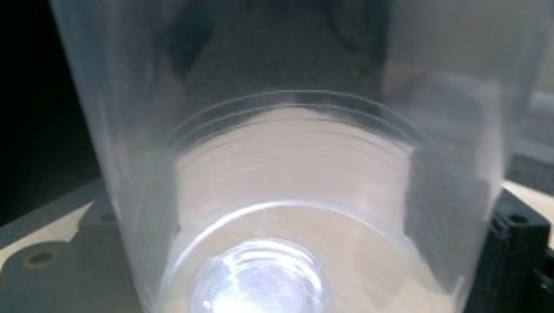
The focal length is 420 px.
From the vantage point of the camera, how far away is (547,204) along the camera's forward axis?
1.370 feet

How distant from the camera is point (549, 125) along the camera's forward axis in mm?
1539

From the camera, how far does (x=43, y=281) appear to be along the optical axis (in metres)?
0.061

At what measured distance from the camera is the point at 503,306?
0.079 meters

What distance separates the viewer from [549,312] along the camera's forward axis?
0.073 meters

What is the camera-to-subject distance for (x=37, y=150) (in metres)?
0.755

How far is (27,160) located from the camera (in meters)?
0.748

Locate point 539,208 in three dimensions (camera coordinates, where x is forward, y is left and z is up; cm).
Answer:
(41.5, -25.2, -5.0)

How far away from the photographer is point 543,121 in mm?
1546

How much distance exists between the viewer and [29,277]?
0.202 feet
